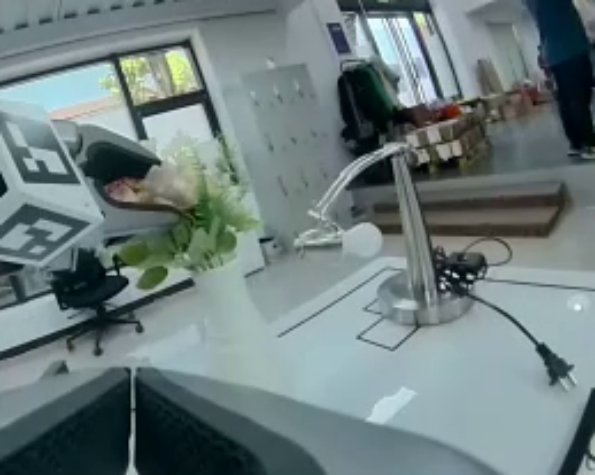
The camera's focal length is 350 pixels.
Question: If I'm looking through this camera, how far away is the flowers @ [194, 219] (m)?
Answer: 0.29

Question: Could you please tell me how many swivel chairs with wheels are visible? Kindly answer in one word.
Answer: One

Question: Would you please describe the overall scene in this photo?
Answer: The photo shows a bright indoor space with large windows, seen at a tilt from a gripper over a white tabletop. On the table are a pale vase holding greenery and flowers, and a silver metal stand with a thin arm and a black cable. In the background there are a black office chair, stacked goods on the floor, and a person standing at the right.

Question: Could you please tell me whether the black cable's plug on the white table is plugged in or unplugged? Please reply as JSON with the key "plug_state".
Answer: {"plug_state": "unplugged"}

